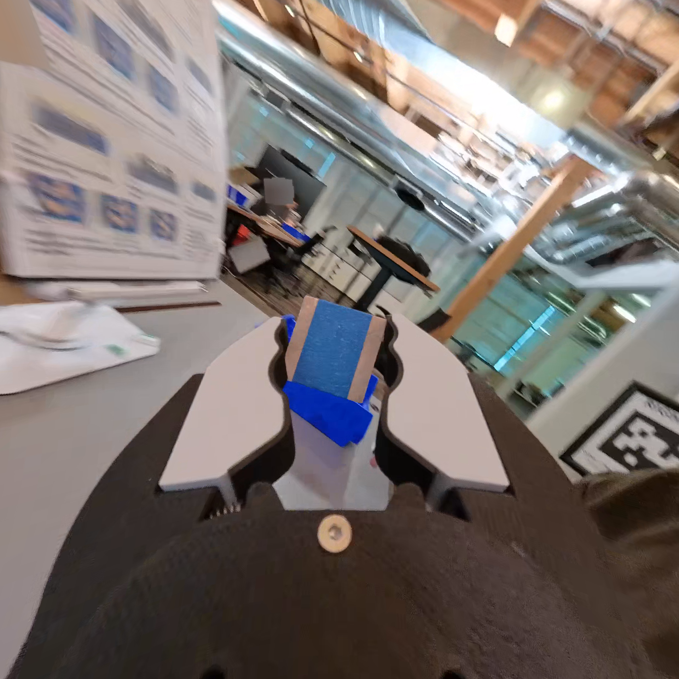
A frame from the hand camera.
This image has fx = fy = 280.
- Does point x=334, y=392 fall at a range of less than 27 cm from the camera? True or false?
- true
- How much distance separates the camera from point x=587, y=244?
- around 321 cm
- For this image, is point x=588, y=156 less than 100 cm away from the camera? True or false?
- false
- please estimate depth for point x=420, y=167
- around 496 cm
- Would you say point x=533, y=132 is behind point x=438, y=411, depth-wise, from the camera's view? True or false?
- true
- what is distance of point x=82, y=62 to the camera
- around 24 cm
